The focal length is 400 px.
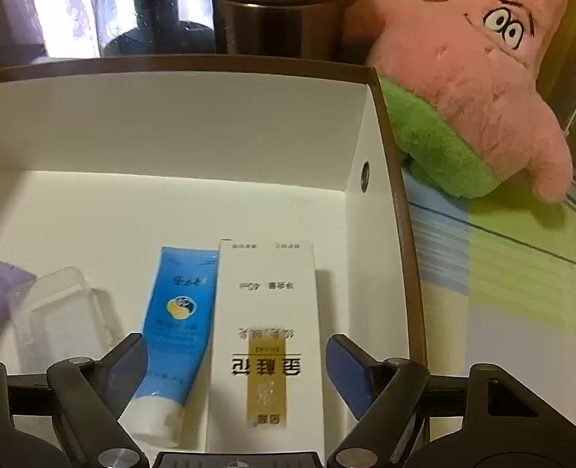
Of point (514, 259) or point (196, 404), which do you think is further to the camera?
point (514, 259)

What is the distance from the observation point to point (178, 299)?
0.258 meters

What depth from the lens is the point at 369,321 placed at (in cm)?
20.9

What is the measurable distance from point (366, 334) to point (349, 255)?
0.290 ft

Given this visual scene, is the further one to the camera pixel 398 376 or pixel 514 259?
pixel 514 259

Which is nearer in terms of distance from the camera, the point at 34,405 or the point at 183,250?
the point at 34,405

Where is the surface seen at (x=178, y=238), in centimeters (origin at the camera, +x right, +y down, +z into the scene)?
(-8.2, 0.3, 29.5)

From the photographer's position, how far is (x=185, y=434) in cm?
20.7

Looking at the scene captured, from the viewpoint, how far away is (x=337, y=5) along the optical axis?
11.22 inches

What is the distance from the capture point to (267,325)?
8.69 inches

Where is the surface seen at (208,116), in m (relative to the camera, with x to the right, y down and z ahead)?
(-0.056, -0.085, 0.280)

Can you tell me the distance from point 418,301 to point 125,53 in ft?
1.023

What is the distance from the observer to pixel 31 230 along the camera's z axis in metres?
0.288

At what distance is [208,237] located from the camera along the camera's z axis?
11.70 inches

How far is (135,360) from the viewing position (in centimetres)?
11.0

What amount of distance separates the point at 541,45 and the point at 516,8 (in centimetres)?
3.7

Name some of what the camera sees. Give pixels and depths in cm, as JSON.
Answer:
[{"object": "carton", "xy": [264, 336], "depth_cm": 21.6}]
